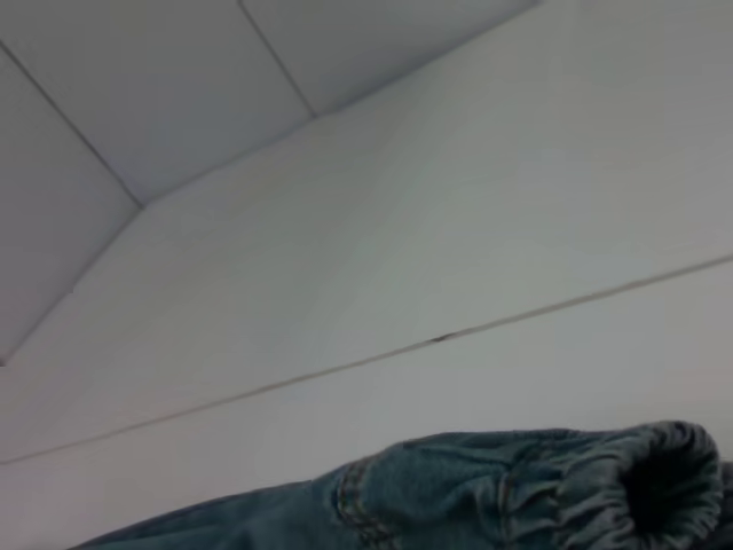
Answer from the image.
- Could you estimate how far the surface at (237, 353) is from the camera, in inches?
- 22.7 inches
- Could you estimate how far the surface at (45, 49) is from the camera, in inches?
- 38.8 inches
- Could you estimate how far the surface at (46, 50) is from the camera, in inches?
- 38.8 inches
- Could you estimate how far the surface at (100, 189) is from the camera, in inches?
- 43.2 inches
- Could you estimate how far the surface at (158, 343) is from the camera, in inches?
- 27.4 inches
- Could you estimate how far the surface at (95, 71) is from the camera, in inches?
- 39.0 inches
